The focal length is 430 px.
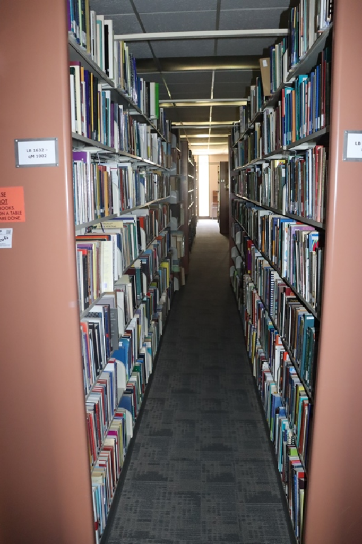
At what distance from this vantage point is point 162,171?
547cm

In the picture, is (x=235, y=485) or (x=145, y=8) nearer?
(x=235, y=485)

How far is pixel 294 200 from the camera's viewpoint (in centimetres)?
218

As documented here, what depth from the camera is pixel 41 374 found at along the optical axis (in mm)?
1638

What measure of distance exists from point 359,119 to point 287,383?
1.43 m

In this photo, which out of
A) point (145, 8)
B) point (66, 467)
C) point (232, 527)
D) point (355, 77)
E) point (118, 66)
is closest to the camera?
point (355, 77)

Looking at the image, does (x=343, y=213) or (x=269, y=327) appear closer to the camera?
(x=343, y=213)

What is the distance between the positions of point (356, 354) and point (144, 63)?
12.7 ft

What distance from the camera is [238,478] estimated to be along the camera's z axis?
2.47 metres

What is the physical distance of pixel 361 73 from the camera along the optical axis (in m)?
1.38

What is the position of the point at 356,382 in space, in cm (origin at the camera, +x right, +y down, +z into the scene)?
(66, 41, 161)

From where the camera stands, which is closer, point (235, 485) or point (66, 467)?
point (66, 467)

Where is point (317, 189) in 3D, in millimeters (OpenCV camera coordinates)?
(569, -345, 1794)

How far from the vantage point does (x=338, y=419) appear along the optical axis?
1.63m

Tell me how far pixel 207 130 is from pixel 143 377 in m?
7.95

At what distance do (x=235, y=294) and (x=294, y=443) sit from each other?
397 cm

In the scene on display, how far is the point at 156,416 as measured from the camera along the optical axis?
10.3ft

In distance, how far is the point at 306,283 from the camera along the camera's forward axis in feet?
6.37

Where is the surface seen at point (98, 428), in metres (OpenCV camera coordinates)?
(-0.39, 0.76, 2.07)

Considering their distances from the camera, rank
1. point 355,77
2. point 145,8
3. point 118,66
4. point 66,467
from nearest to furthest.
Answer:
1. point 355,77
2. point 66,467
3. point 118,66
4. point 145,8

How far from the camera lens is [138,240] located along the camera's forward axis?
10.8 feet

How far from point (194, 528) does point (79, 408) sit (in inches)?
38.3

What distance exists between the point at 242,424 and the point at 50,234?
83.4 inches
